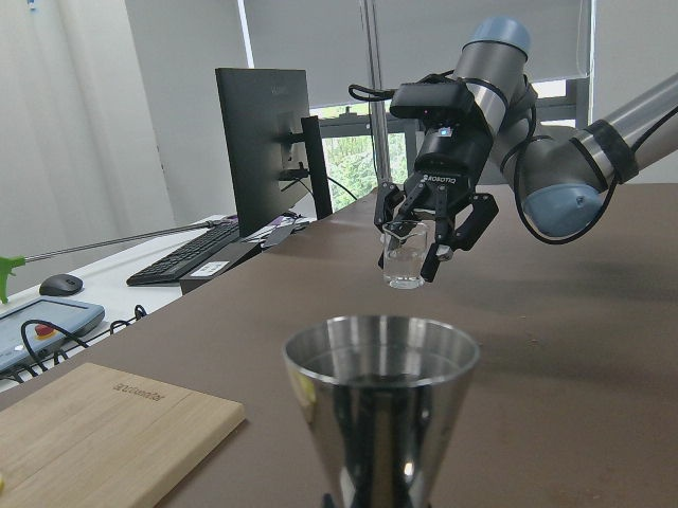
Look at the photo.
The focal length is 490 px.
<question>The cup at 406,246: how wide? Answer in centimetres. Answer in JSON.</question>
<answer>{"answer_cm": 4.3}</answer>
